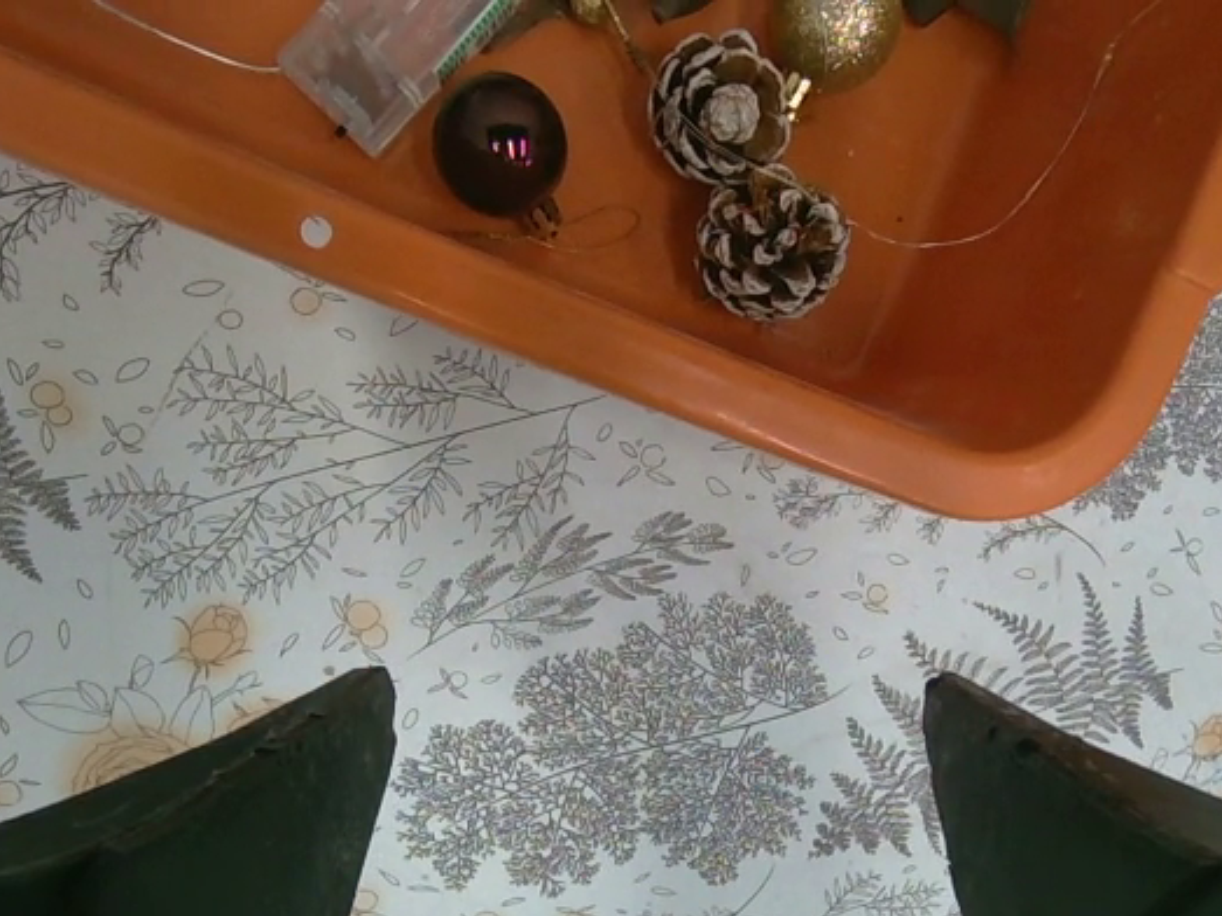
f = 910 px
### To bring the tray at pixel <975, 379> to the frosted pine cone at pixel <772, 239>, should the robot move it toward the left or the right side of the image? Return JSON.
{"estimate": "left"}

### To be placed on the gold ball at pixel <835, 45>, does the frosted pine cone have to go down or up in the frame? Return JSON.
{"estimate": "up"}

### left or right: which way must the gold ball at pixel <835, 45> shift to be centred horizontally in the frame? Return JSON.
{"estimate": "left"}

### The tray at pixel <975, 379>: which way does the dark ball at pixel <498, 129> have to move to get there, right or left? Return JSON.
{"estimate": "right"}

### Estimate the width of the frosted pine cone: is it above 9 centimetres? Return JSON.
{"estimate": false}

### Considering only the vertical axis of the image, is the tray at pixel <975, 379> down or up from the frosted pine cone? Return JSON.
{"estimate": "down"}

